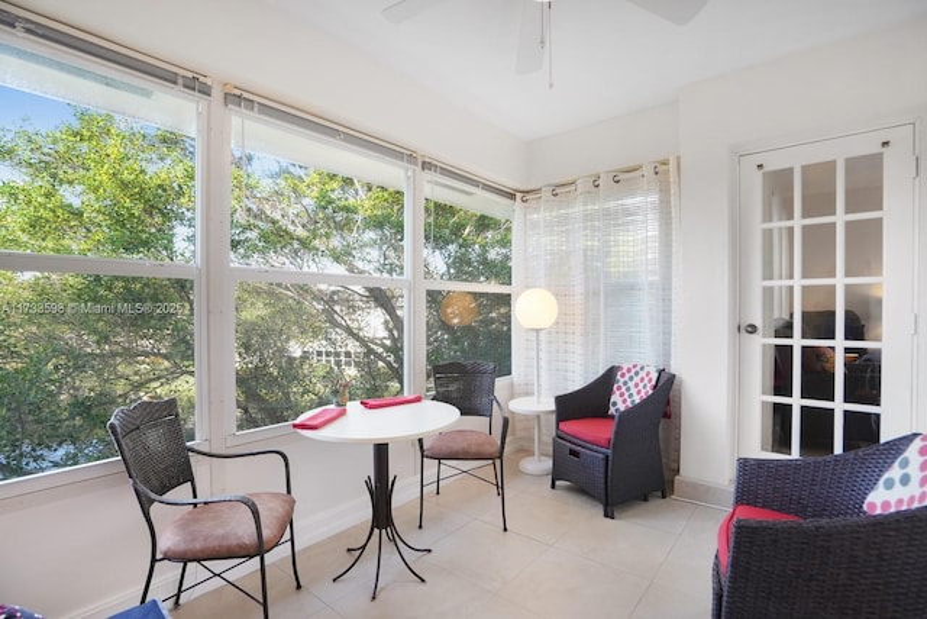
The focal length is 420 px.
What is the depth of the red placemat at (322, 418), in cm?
195.7
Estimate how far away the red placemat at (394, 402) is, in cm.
230.1
